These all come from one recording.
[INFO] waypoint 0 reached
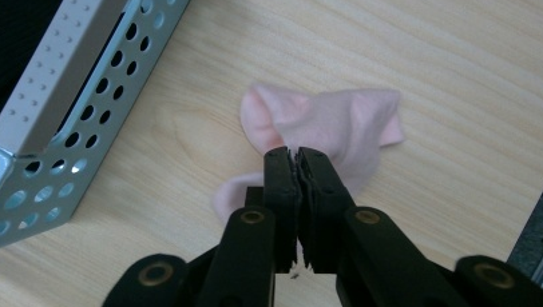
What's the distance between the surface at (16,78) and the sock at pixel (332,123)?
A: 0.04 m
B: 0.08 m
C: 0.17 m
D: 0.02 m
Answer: C
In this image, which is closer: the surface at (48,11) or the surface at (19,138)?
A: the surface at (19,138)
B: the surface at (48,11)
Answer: A
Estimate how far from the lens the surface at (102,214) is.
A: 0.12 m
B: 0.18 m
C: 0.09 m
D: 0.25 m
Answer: B
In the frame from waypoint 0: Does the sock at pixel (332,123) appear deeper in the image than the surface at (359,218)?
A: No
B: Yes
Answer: B
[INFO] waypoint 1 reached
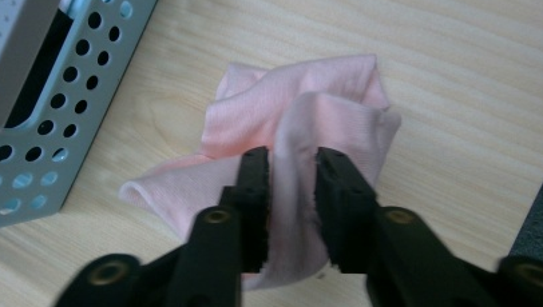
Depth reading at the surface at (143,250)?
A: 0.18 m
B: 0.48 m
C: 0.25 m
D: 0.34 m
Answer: A
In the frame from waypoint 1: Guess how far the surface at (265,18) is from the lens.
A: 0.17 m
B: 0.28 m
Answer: A
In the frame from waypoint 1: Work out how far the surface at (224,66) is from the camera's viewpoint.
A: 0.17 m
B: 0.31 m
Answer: A
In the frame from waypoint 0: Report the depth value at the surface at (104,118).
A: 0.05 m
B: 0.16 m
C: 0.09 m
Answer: B
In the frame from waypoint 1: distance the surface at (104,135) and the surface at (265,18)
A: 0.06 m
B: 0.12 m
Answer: B
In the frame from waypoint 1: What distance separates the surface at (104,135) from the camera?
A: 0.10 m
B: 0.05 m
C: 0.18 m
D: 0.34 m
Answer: C
